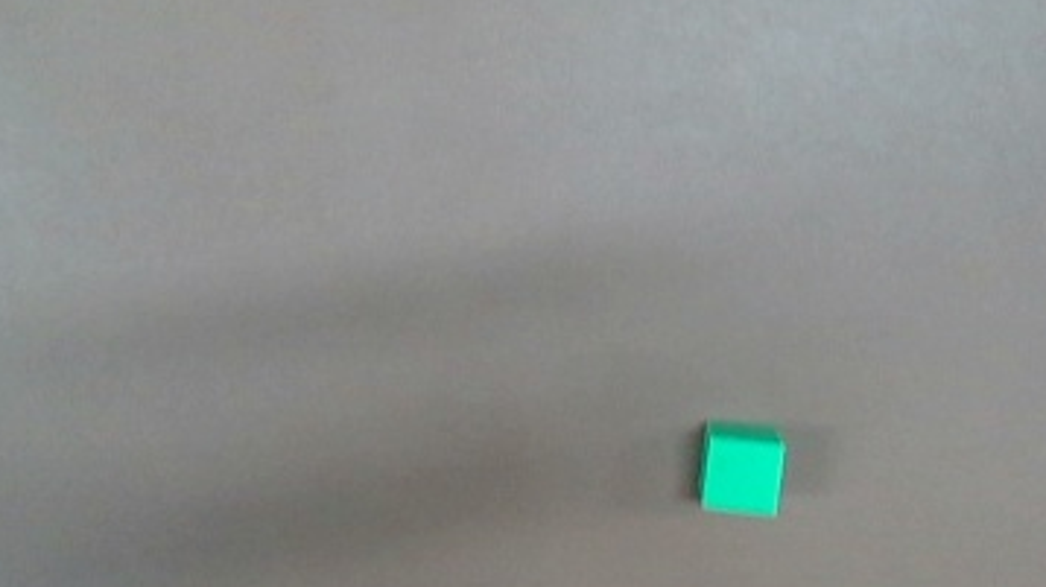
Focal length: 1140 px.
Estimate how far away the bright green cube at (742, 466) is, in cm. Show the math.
True span ≈ 4.1 cm
Endpoints: (737, 512), (747, 428)
Span in pixels = √((747 − 737)² + (512 − 428)²) = 85 px
Depth = focal length × true span ÷ span in pixels = 1140 × 4.1 ÷ 85 = 55.0 cm
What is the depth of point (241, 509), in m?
0.58
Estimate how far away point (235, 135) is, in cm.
54.7
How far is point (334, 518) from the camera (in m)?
0.58
